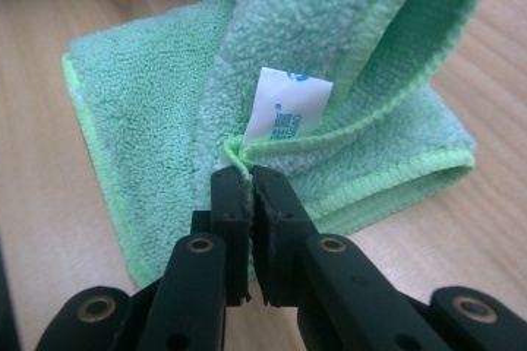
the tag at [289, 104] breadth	2 cm.
